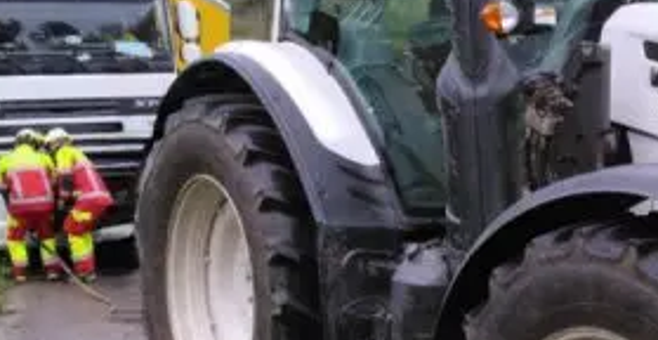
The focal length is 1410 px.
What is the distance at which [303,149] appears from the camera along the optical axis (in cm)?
488

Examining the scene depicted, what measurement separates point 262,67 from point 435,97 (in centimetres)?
88

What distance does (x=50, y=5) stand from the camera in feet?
44.6

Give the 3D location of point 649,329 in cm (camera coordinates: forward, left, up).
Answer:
(326, -76, -38)

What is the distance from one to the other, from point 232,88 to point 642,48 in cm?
219

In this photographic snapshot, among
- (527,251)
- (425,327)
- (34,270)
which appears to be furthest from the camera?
(34,270)

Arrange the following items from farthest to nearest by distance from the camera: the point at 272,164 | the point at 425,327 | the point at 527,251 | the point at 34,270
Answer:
the point at 34,270, the point at 272,164, the point at 425,327, the point at 527,251

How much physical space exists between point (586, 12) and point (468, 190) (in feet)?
2.22

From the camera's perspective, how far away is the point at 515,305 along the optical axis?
11.8ft

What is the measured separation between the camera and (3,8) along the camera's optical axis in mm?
13490

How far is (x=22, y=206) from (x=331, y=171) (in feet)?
25.7

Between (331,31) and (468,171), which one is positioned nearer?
(468,171)

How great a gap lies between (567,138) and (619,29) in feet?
1.21

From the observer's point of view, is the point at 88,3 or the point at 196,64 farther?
the point at 88,3

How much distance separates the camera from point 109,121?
523 inches

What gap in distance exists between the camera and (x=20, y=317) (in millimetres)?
10493

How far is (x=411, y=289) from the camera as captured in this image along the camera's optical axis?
435cm

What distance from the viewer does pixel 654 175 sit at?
3.45 metres

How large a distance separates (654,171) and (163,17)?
10.9m

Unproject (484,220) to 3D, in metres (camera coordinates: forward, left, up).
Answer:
(4.28, -0.47, -0.15)

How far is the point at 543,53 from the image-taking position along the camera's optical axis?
4.35 metres

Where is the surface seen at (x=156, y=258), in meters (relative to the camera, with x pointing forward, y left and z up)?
(5.89, 0.70, -0.36)

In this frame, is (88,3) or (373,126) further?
(88,3)
